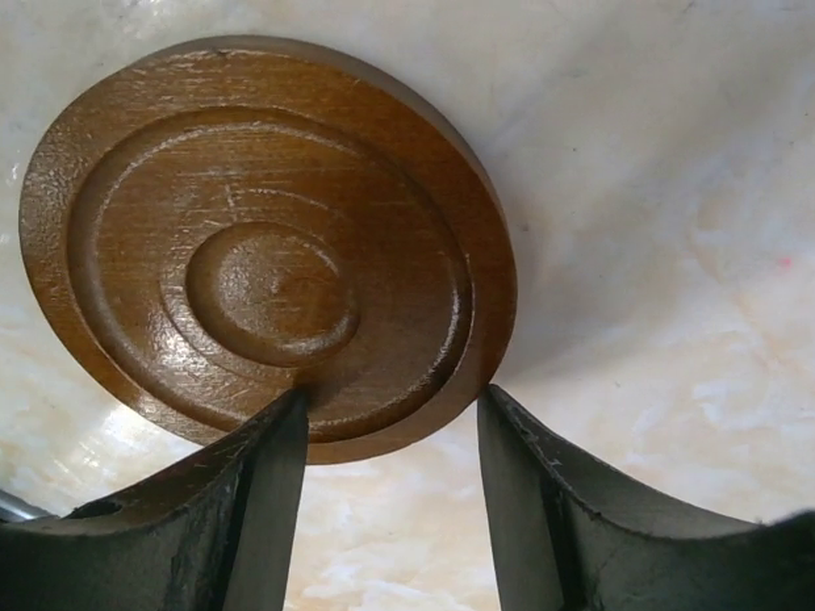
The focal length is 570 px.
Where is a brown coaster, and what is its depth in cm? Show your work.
Location: (267, 252)
Edge pixels: (22, 202), (514, 288)
Size in the image = √((514 - 22)² + (288 - 202)²) = 499 px
True size ≈ 10.8 cm
Distance from the camera = focal length · true size / size in the image = 570 · 10.8 / 499 = 12.3 cm
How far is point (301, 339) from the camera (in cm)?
14.0
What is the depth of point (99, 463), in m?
0.183
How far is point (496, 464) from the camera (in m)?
0.118
